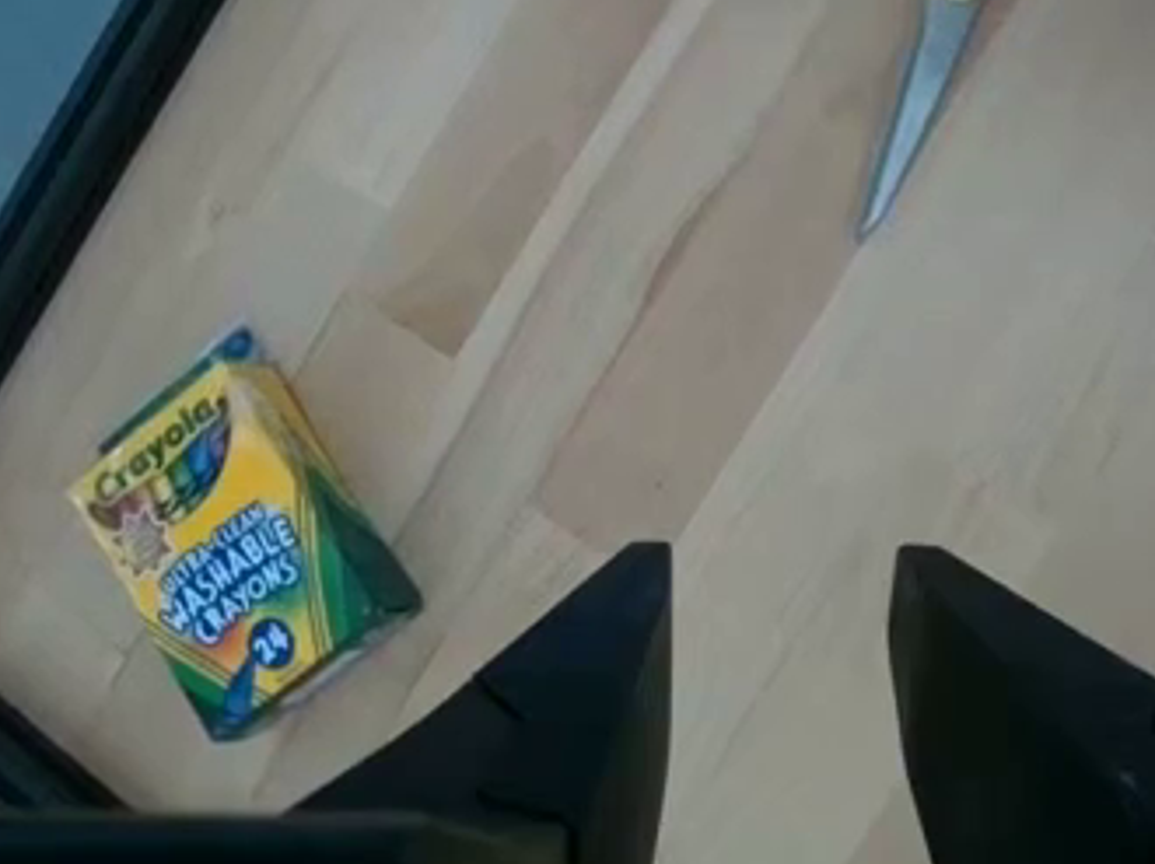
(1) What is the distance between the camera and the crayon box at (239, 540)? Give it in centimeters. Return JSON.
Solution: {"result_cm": 34.9}
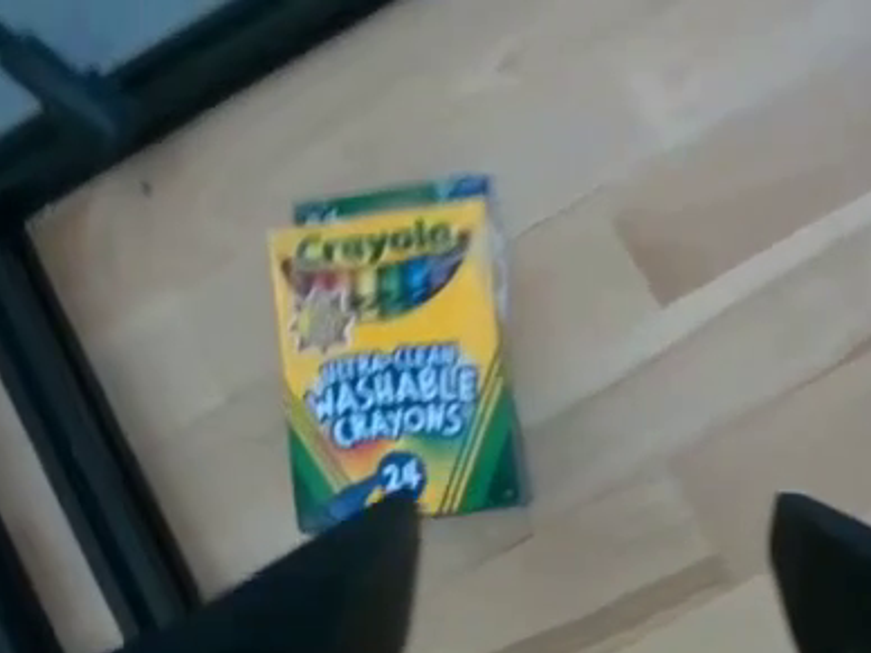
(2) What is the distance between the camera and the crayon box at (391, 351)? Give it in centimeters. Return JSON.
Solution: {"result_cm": 22.5}
